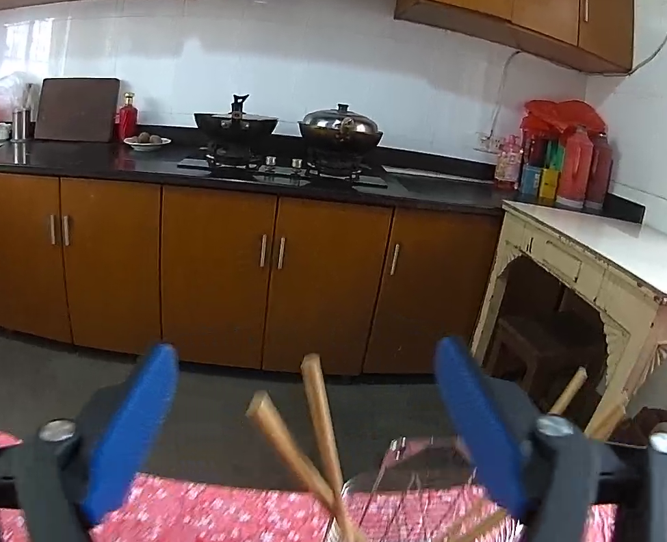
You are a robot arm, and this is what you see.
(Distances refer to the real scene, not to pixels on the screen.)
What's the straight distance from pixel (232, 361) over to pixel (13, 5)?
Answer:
Roughly 6.4 feet in a straight line.
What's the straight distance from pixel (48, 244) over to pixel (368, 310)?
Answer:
Roughly 3.9 feet in a straight line.
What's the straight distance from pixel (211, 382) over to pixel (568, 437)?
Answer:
Roughly 5.1 feet in a straight line.
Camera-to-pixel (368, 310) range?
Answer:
Pixel (368, 310) sits about 4.9 feet away.
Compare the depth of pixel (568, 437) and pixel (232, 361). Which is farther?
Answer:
Looks like pixel (232, 361).
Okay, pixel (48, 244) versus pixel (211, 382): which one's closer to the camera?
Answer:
Pixel (48, 244), it seems.
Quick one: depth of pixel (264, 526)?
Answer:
Somewhere near 1.2 feet.
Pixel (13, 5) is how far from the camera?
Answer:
About 4.1 feet.
